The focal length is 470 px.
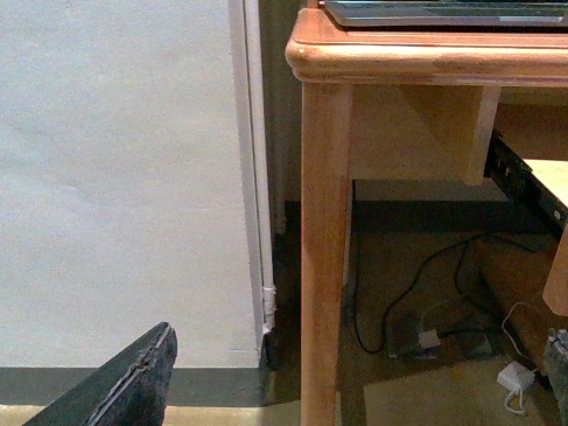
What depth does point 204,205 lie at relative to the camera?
73.2 centimetres

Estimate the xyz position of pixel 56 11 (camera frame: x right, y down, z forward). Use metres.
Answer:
(-0.277, -0.246, 0.607)

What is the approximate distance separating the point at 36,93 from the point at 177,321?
0.423 m

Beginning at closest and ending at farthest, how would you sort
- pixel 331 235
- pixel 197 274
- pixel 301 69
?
pixel 301 69, pixel 331 235, pixel 197 274

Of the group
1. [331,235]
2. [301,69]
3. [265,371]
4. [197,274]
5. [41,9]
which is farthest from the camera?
[265,371]

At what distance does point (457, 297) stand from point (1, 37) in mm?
1150

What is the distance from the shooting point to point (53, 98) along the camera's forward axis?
25.94 inches

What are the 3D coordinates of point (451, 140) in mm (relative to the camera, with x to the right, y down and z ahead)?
(143, -62, 392)

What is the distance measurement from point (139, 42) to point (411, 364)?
849 millimetres

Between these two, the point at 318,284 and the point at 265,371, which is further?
the point at 265,371

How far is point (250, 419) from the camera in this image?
0.919 meters

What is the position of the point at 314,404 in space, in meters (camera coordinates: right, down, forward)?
(0.034, 0.213, 0.503)

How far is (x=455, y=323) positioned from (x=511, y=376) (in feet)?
0.721

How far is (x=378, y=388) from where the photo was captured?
3.216ft

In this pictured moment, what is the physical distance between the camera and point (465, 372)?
1.007m

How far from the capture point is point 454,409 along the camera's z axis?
91.9cm

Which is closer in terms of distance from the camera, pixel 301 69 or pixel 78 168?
pixel 301 69

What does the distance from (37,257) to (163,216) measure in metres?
0.228

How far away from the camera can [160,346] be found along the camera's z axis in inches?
3.58

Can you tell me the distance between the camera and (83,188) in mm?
721

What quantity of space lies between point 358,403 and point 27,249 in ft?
2.249

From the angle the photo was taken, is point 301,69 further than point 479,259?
No

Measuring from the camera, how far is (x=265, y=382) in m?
0.965
